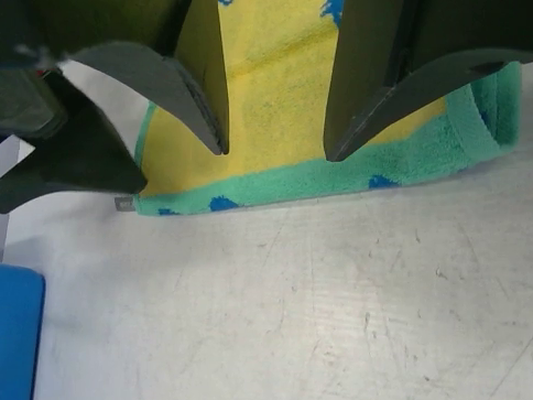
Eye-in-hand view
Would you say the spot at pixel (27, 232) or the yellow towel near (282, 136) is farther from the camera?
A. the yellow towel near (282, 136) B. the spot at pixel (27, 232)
B.
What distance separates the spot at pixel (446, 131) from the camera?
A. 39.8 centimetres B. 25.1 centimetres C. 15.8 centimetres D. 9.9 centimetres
C.
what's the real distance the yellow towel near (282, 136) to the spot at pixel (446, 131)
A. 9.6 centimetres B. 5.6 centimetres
A.
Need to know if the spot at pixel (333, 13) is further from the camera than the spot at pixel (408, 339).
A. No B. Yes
B.
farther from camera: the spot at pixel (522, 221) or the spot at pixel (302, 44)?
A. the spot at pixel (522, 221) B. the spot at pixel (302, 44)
B.
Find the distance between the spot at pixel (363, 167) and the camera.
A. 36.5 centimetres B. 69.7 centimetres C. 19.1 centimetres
C.
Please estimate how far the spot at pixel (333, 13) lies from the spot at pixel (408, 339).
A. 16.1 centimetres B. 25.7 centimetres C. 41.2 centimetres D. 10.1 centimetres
A.
